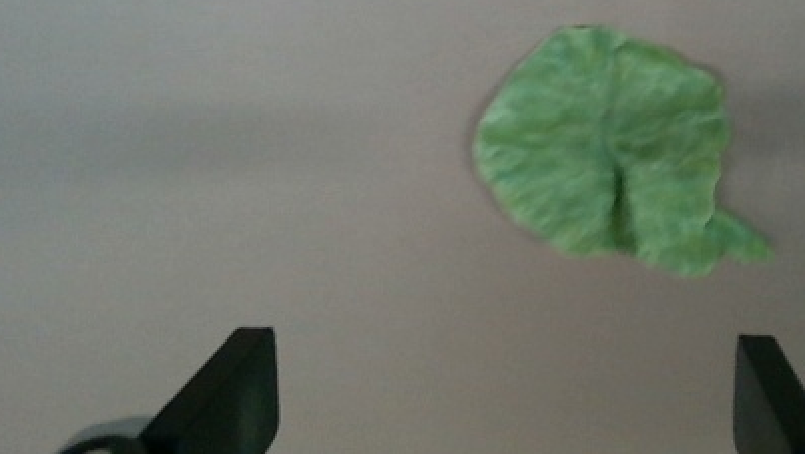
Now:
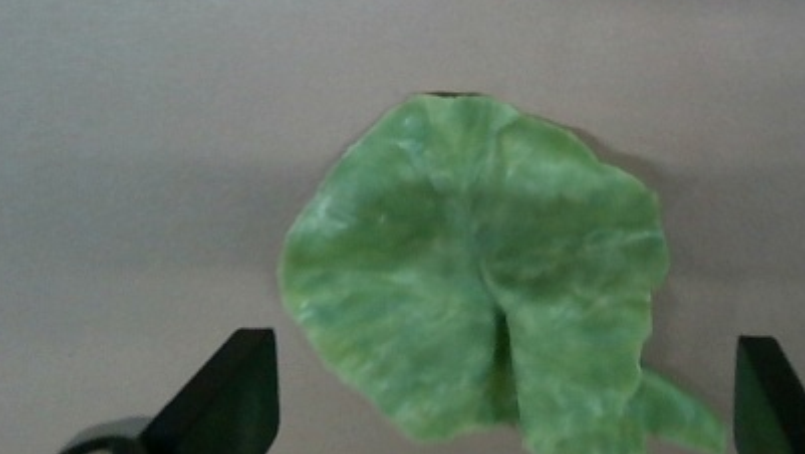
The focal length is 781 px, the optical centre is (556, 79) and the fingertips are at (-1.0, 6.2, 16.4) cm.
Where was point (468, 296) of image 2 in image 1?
[598, 160]
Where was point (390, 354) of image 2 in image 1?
[547, 201]
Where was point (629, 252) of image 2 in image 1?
[702, 127]
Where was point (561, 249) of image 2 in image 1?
[659, 125]
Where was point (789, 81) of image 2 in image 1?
out of view
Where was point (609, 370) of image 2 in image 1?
[692, 204]
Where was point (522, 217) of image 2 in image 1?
[633, 105]
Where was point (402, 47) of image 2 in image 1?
out of view
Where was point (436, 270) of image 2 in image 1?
[576, 143]
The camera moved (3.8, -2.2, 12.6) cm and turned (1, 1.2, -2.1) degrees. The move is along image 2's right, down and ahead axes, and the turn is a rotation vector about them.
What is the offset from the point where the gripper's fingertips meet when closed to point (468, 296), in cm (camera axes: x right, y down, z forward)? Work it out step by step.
In image 1: (598, 160)
Lens distortion: small
Without the rotation = (598, 160) rotated by (-1, -1.2, 2.1) degrees = (578, 175)
Shift in y = 175 - 296 = -121 px
Pixels from centre = 175 - 79 = 96 px
Depth = (focal length × move down - pixels from centre × move ahead) / shift = (781 × (-2.2) - 96 × 12.6) / (-121) = (-1718.2 - 1209.6) / (-121) = -2927.8 / (-121) = 24.2 cm
Right of the camera = (x - centre x) × depth / focal length = (468 - 556) × 24.2 / 781 = -2.7 cm
Down from the camera = (y - centre y) × depth / focal length = (296 - 79) × 24.2 / 781 = 6.7 cm
From the fingertips = (right, down, depth) - fingertips = (-2.7, 6.7, 24.2) - (-1.0, 6.2, 16.4) = (-1.7, 0.5, 7.8) cm
Between the fingers? no
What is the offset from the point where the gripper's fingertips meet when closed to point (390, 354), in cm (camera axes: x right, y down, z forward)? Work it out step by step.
In image 1: (547, 201)
Lens distortion: small
Without the rotation = (547, 201) rotated by (-1, -1.2, 2.1) degrees = (526, 214)
Shift in y = 214 - 354 = -140 px
Pixels from centre = 214 - 79 = 135 px
Depth = (focal length × move down - pixels from centre × move ahead) / shift = (781 × (-2.2) - 135 × 12.6) / (-140) = (-1718.2 - 1701) / (-140) = -3419.2 / (-140) = 24.4 cm
Right of the camera = (x - centre x) × depth / focal length = (390 - 556) × 24.4 / 781 = -5.2 cm
Down from the camera = (y - centre y) × depth / focal length = (354 - 79) × 24.4 / 781 = 8.6 cm
From the fingertips = (right, down, depth) - fingertips = (-5.2, 8.6, 24.4) - (-1.0, 6.2, 16.4) = (-4.2, 2.4, 8.0) cm
Between the fingers? no
